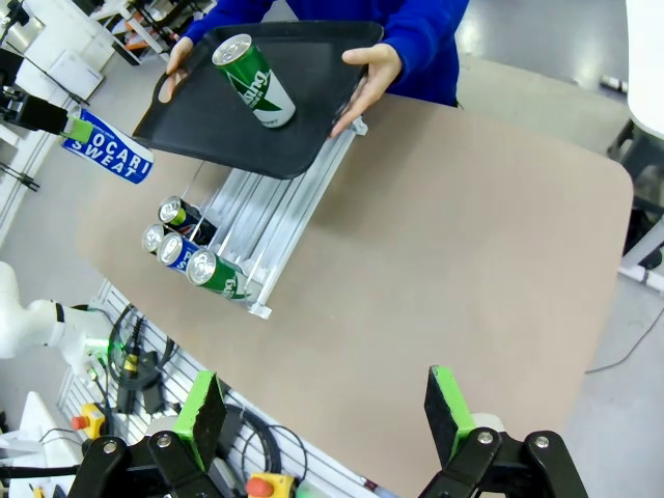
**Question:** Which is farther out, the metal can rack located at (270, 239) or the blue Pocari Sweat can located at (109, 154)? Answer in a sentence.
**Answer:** Of the metal can rack located at (270, 239) and the blue Pocari Sweat can located at (109, 154), the more distant from the viewpoint is the metal can rack.

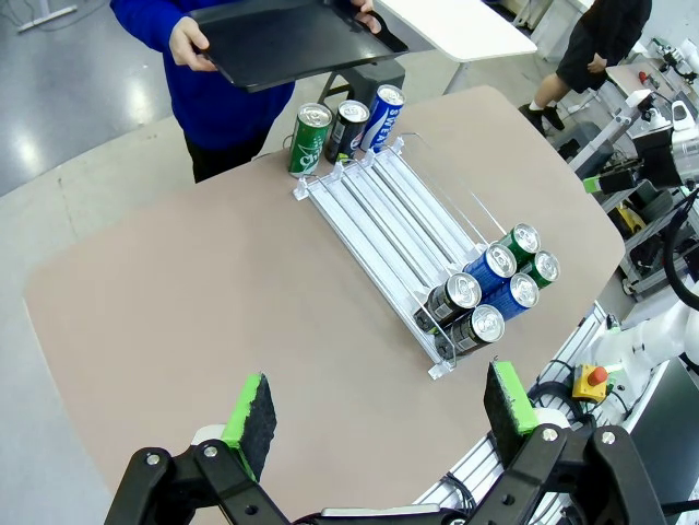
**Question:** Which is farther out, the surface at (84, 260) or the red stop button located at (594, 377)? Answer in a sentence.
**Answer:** Of the surface at (84, 260) and the red stop button located at (594, 377), the more distant from the viewpoint is the red stop button located at (594, 377).

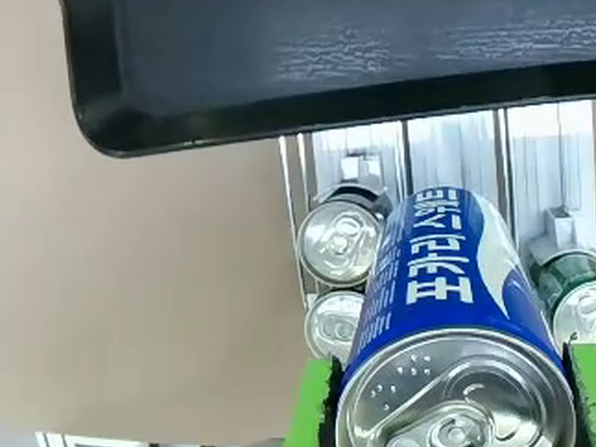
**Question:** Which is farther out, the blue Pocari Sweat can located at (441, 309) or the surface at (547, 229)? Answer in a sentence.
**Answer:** Of the blue Pocari Sweat can located at (441, 309) and the surface at (547, 229), the more distant from the viewpoint is the surface at (547, 229).

